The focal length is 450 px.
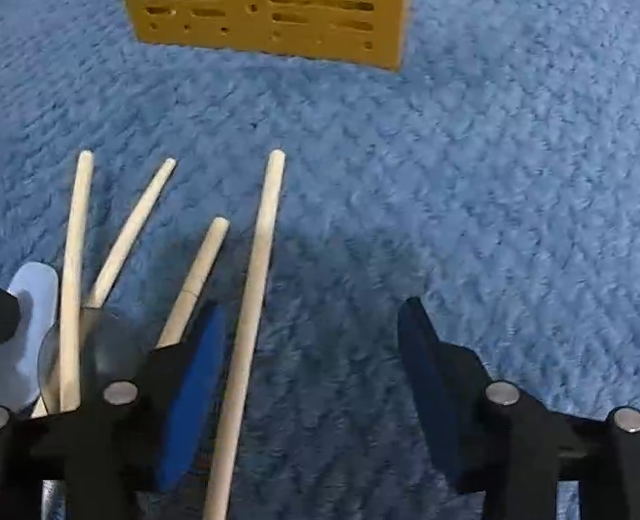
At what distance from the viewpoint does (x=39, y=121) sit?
19.3 cm

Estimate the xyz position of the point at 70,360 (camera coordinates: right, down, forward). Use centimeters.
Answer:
(-7.5, 3.3, 11.9)

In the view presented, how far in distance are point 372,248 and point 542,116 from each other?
0.11 meters

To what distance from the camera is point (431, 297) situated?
0.481ft

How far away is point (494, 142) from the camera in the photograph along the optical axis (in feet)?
0.58

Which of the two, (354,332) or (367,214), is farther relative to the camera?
(367,214)

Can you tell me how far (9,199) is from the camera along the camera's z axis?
170 mm

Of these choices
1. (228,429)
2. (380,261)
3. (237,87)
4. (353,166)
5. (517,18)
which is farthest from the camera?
(517,18)

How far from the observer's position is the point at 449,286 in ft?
0.48

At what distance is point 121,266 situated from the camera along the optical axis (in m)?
0.15

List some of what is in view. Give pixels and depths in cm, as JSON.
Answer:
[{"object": "cloth-covered table", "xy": [598, 149], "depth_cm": 17.5}, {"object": "metal spoon", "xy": [97, 346], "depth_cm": 13.8}]

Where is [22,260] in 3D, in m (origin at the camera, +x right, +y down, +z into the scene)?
(-0.120, 0.005, 0.154)

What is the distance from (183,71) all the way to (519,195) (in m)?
0.17

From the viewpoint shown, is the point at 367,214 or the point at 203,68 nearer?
the point at 367,214

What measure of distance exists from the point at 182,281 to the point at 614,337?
0.506ft

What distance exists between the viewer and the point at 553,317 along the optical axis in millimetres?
139

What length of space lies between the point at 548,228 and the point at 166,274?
0.14m

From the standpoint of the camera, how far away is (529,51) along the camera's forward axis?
209 millimetres
